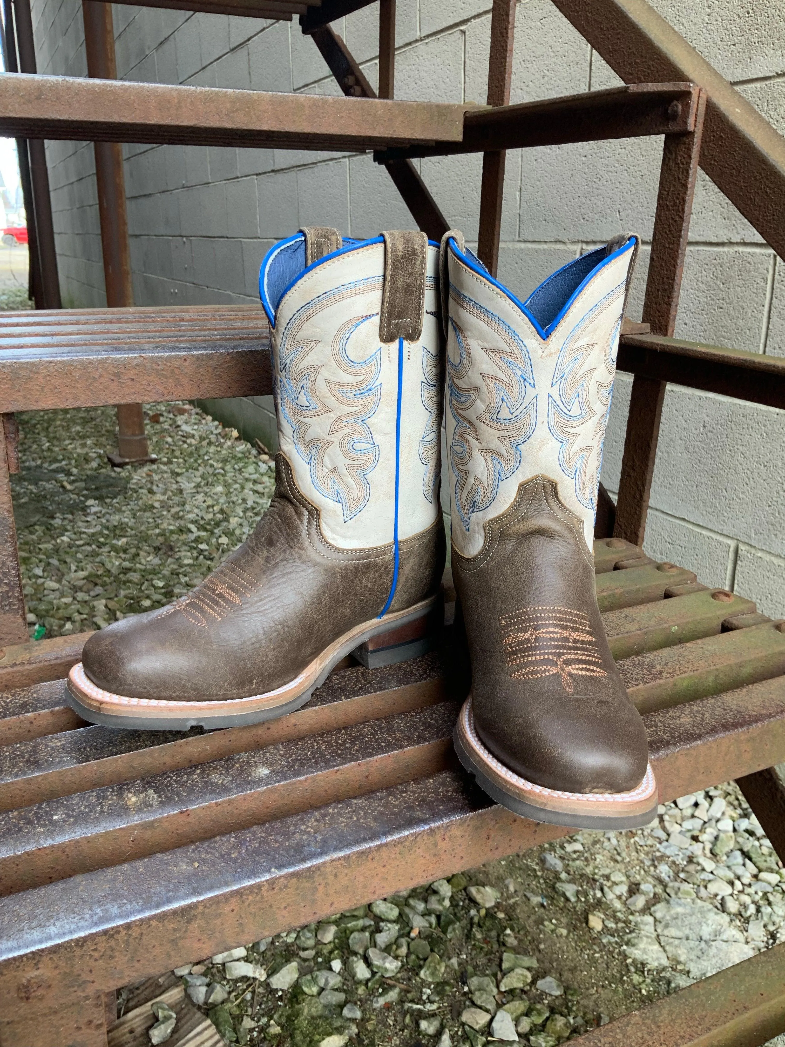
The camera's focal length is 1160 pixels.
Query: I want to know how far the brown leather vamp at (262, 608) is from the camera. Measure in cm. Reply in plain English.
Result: The camera depth at the brown leather vamp at (262, 608) is 67.4 centimetres.
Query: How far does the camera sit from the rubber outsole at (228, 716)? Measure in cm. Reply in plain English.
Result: The distance from the camera to the rubber outsole at (228, 716) is 64.6 centimetres.
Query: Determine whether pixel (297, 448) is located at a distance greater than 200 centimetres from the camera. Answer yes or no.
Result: No.
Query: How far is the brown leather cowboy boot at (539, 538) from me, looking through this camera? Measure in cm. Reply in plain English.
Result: Looking through the camera, the brown leather cowboy boot at (539, 538) is about 69.1 centimetres away.
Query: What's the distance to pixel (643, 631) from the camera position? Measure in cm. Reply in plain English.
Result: From where the picture was taken, pixel (643, 631) is about 77.1 centimetres away.
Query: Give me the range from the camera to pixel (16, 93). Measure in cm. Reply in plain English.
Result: The z-distance from the camera to pixel (16, 93) is 75.6 centimetres.
